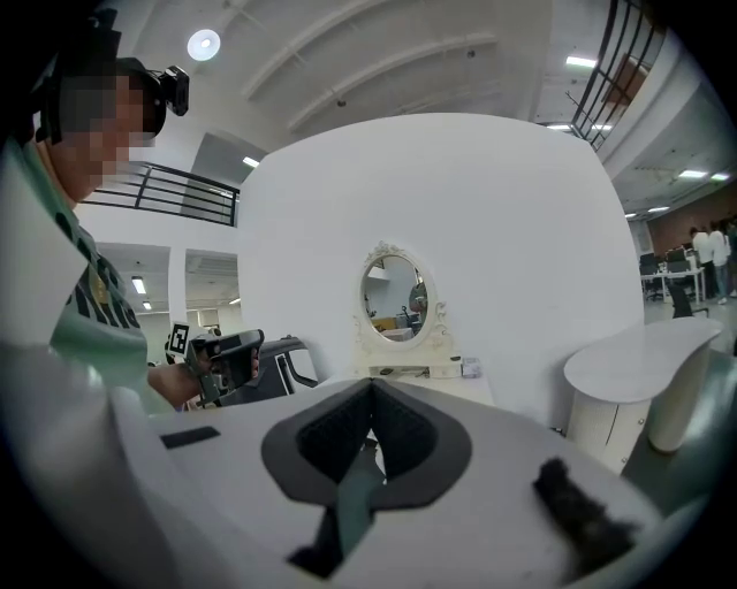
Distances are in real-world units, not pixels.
distance the point at 348,323 to the point at 336,183 ... 1.2m
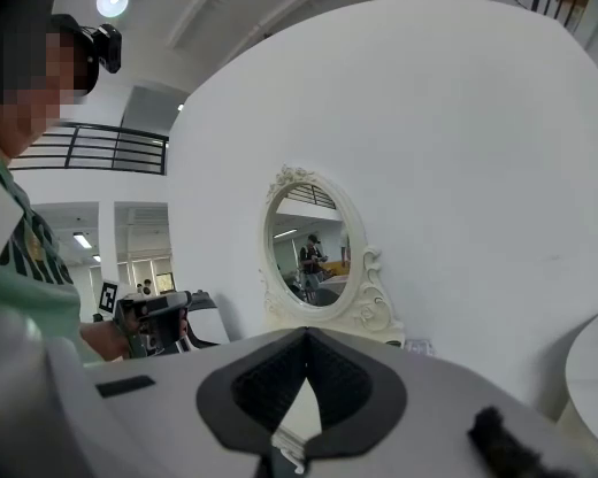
distance the point at 146,246 to the point at 207,148 ... 4.7m
